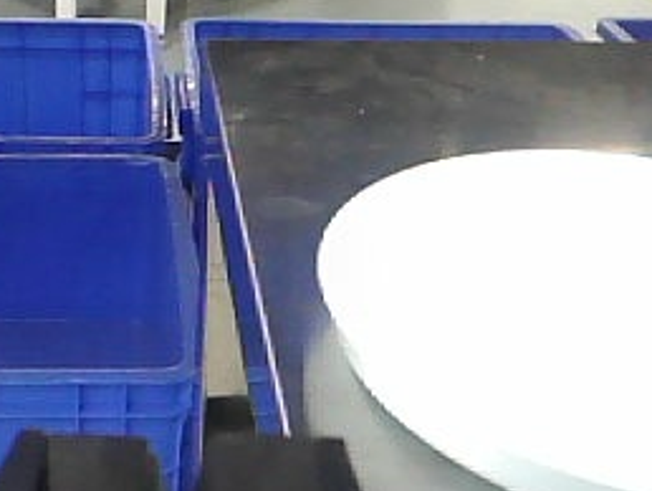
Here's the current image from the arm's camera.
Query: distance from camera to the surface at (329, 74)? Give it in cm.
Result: 58.0
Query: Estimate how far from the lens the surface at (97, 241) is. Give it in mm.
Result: 1119
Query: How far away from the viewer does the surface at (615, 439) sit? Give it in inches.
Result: 13.3
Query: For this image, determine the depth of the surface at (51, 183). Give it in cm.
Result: 107.7
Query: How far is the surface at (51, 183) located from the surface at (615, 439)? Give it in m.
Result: 0.809
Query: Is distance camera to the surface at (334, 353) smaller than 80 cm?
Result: yes
